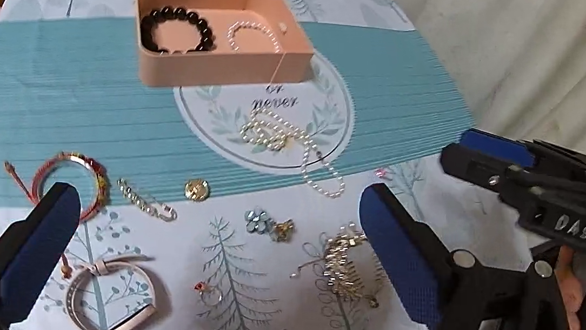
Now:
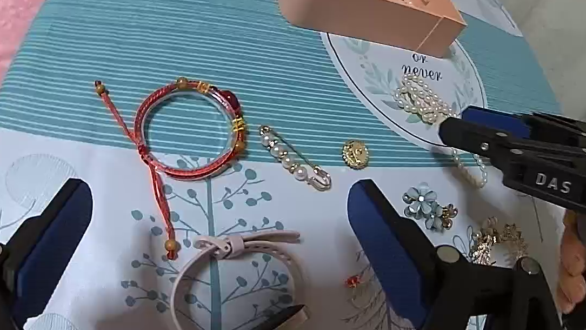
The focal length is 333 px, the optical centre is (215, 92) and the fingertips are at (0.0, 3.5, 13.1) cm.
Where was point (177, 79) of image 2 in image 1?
[57, 153]
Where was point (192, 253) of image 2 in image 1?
[76, 273]
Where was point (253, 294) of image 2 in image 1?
[124, 298]
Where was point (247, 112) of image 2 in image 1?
[111, 169]
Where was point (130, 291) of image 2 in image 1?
[46, 301]
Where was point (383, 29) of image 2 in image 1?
[230, 74]
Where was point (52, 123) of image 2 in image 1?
out of view
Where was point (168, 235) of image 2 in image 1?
[63, 263]
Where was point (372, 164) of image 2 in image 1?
[213, 195]
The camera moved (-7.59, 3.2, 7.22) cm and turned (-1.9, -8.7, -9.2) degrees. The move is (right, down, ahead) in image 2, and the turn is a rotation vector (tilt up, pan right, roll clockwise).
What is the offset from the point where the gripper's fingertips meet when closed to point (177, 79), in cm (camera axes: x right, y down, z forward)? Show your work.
Match in image 1: (57, 153)
Lens distortion: too large to triangulate
Depth ≈ 20.1 cm
Right of the camera = (x - centre x) * depth / focal length = (177 - 215) * 20.1 / 333 = -2.3 cm
Down from the camera = (y - centre y) * depth / focal length = (79 - 92) * 20.1 / 333 = -0.8 cm
Offset = (right, down, depth) - fingertips = (-2.3, -0.8, 20.1) - (0.0, 3.5, 13.1) = (-2.3, -4.3, 7.0) cm
If I closed now, would that point be between the fingertips? no
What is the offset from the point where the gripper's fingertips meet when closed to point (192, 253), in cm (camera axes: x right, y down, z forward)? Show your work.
Match in image 1: (76, 273)
Lens distortion: too large to triangulate
Depth ≈ 15.1 cm
Right of the camera ≈ -1.2 cm
Down from the camera ≈ 8.0 cm
Offset = (right, down, depth) - fingertips = (-1.2, 8.0, 15.1) - (0.0, 3.5, 13.1) = (-1.2, 4.5, 2.0) cm
If I closed now, would that point be between the fingertips? no
